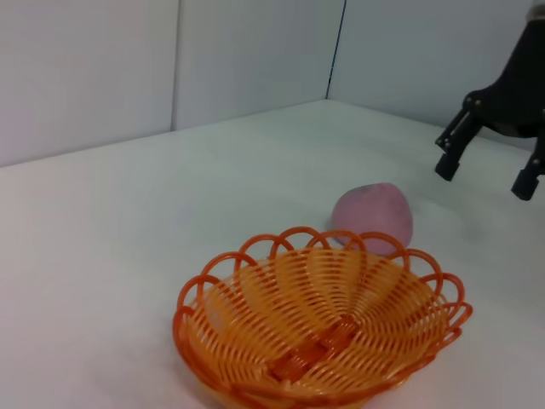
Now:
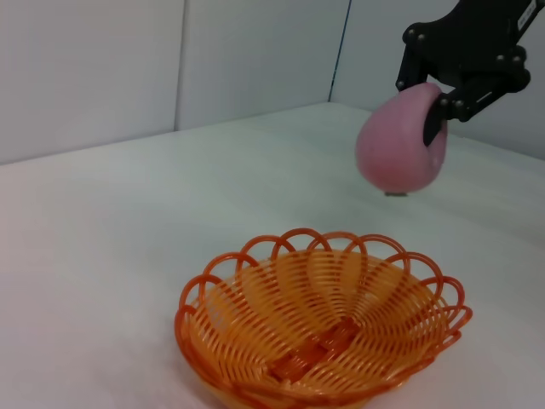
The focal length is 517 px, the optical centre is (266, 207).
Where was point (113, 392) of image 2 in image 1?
[111, 394]
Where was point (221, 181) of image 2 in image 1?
[219, 181]
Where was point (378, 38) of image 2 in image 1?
[374, 35]
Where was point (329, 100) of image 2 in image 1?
[326, 98]
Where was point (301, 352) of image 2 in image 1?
[301, 351]
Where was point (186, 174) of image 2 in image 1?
[184, 174]
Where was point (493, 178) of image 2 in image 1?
[492, 173]
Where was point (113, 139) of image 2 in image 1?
[110, 140]
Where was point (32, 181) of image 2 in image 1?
[28, 184]
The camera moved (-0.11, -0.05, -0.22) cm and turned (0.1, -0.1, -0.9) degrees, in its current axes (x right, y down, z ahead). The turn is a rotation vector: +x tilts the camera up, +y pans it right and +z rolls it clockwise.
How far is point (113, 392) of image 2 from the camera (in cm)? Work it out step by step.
Match in image 1: (111, 394)
Lens distortion: small
With the camera's turn undone = (111, 394) rotated by (-0.1, 0.1, 0.9) degrees = (109, 392)
Disparity in x = 109 − 113 = -4 px, too small to triangulate
Depth ≈ 23.9 cm
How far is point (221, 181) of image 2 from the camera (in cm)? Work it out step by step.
Match in image 1: (219, 181)
Lens distortion: small
With the camera's turn undone = (219, 181) rotated by (-0.1, 0.1, 0.9) degrees = (220, 181)
Disparity in x = 220 − 221 = -1 px, too small to triangulate
Depth ≈ 48.6 cm
